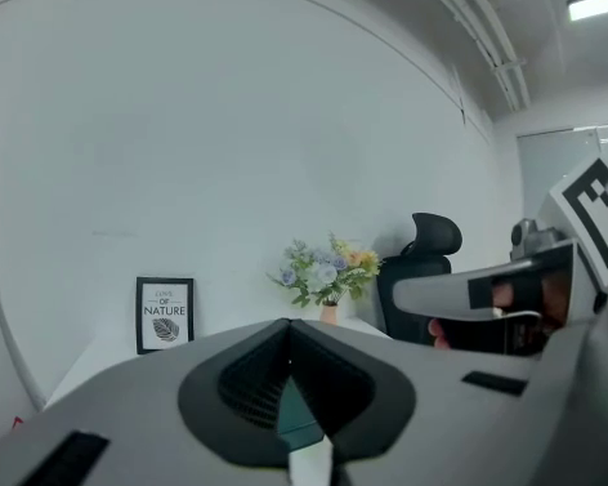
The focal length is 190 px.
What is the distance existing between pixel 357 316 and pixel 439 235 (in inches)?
19.01

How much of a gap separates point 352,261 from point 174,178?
51.4 centimetres

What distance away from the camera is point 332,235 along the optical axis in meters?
0.683

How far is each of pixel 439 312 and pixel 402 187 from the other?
88.1cm

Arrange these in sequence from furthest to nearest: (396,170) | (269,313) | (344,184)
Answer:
1. (396,170)
2. (344,184)
3. (269,313)

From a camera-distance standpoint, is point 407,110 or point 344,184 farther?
point 407,110

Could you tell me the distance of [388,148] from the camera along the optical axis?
78.5 cm

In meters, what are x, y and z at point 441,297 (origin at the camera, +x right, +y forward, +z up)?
(0.086, 0.109, -0.035)

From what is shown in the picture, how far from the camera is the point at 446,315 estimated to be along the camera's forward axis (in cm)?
10.9

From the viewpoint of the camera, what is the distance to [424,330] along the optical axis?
786mm

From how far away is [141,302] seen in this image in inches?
15.65

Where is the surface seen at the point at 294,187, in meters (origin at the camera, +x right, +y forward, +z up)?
(-0.029, 0.595, 0.175)

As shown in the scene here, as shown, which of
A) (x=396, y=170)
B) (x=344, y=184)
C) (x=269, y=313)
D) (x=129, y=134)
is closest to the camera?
(x=129, y=134)

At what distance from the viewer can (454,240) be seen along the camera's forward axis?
2.580ft

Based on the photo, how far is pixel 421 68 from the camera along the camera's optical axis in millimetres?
924

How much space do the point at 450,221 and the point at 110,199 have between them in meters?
1.268

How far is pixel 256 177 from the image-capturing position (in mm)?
536

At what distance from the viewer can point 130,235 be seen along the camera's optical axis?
393 millimetres

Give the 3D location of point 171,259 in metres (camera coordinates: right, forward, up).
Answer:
(-0.352, 0.453, -0.051)

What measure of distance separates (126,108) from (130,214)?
0.303 m

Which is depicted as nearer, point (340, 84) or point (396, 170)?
point (340, 84)

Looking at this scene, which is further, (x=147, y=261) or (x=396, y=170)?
(x=396, y=170)

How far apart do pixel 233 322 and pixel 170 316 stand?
0.614 ft
